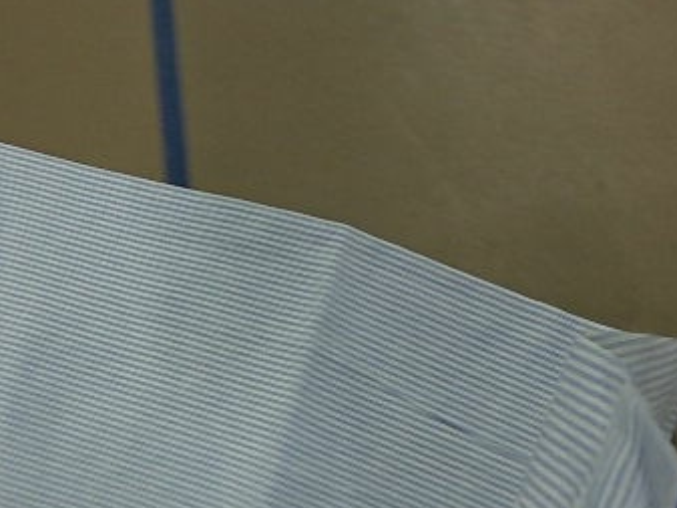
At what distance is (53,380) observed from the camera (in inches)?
13.39

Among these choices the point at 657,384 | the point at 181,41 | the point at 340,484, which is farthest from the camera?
the point at 181,41

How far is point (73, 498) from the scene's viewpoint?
328 millimetres

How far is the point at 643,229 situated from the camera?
0.311m

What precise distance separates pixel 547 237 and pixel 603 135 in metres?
0.041

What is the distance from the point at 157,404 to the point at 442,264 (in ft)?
0.370

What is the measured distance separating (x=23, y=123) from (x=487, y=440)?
0.716 ft

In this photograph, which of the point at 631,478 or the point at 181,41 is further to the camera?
the point at 181,41

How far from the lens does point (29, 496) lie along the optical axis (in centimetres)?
33.1

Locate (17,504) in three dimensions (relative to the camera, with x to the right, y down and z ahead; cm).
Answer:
(-11.6, 9.1, 33.1)

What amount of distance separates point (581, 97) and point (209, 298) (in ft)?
0.490

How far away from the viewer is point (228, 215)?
34.1 cm

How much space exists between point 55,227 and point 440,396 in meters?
0.161

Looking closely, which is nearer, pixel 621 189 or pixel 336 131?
pixel 621 189

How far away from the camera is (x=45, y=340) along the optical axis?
0.344 meters

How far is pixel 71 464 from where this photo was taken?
1.086 feet

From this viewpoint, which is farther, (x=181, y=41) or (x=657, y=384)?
(x=181, y=41)

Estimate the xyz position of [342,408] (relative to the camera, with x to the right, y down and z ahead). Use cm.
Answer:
(0.1, 5.3, 31.5)

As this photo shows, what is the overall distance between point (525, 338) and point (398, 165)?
7.7cm

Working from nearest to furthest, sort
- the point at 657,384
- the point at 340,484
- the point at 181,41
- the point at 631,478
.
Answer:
the point at 631,478 < the point at 657,384 < the point at 340,484 < the point at 181,41

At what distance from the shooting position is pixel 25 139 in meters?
0.369

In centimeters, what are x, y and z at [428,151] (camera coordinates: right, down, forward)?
(3.2, -3.6, 33.4)

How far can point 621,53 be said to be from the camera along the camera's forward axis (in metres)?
0.328
